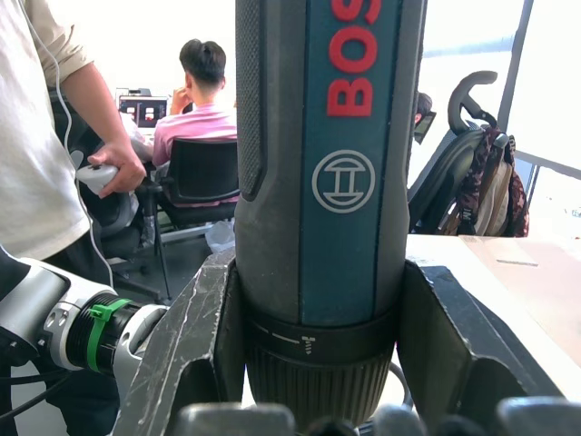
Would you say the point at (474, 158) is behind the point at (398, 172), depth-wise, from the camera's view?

yes

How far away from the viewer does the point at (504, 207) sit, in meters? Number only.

0.926

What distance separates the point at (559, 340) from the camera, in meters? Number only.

0.386

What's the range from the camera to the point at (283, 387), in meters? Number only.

0.081

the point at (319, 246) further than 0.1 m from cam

no

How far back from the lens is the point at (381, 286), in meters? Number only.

0.074

